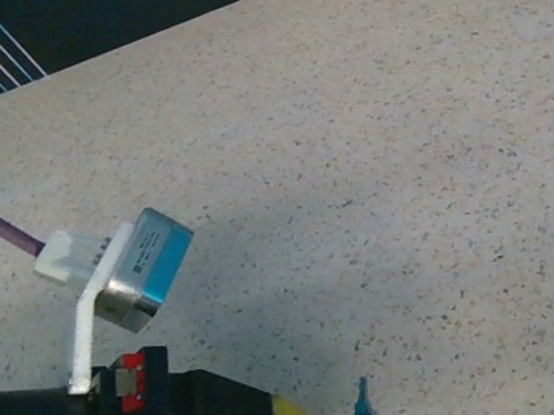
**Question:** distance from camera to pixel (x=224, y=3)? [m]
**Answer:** Roughly 0.593 m.

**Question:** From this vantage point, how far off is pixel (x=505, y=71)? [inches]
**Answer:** 14.9 in from the camera.

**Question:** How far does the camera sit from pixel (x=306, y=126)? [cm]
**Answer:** It's about 43.2 cm away.

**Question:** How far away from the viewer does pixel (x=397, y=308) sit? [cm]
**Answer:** It's about 31.1 cm away.

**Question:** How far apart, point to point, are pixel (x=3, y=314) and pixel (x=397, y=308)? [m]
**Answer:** roughly 0.302 m

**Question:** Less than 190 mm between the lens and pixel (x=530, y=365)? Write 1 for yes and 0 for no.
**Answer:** 0

